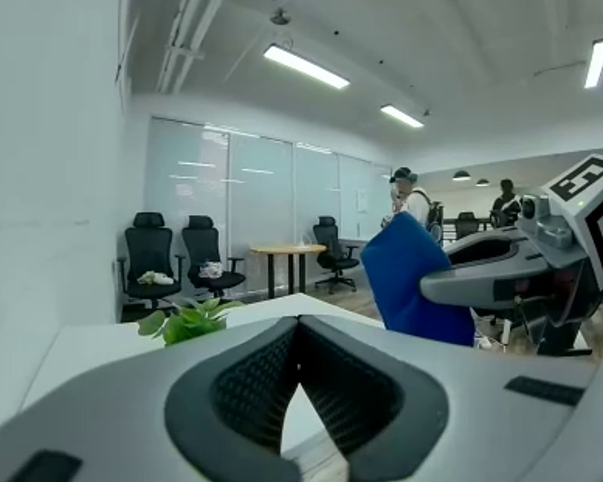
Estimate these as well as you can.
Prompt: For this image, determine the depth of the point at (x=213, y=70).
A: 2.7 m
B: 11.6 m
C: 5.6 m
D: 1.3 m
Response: A

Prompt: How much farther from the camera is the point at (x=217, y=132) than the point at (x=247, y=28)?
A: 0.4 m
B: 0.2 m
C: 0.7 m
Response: C

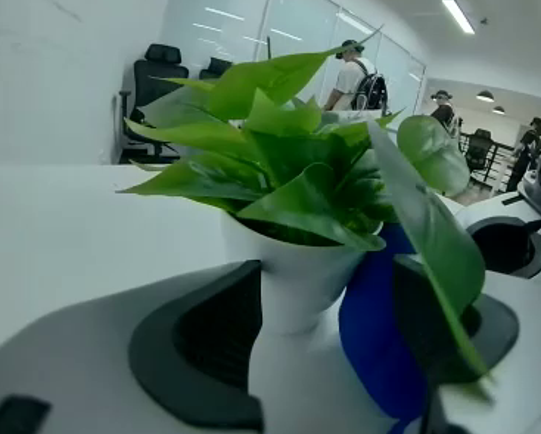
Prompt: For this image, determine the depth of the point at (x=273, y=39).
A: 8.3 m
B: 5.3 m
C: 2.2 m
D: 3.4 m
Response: C

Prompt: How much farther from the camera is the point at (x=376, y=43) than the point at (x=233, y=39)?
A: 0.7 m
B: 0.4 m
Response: A

